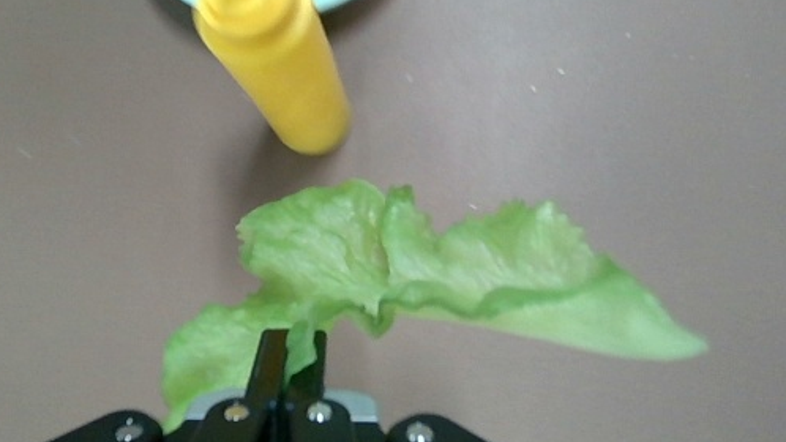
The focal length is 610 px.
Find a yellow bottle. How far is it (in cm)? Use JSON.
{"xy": [254, 16], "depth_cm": 22.2}
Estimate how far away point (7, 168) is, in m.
0.387
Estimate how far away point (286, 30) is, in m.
0.231
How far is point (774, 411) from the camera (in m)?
0.299
